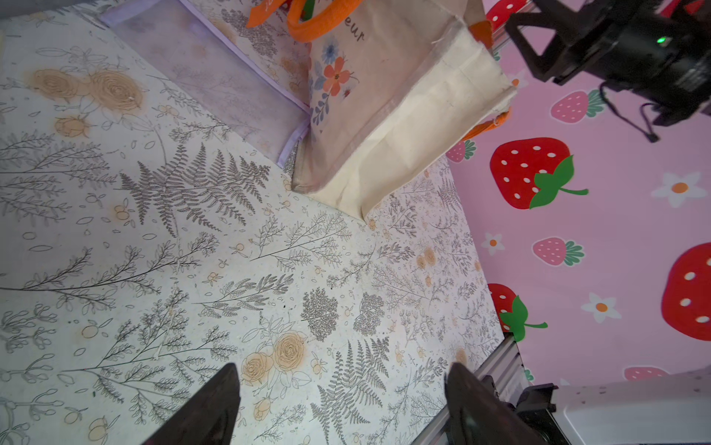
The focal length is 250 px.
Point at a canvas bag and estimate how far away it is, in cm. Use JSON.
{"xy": [406, 82], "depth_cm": 24.7}
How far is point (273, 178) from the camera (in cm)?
34.1
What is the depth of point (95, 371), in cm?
19.3
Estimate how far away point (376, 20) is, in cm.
24.2
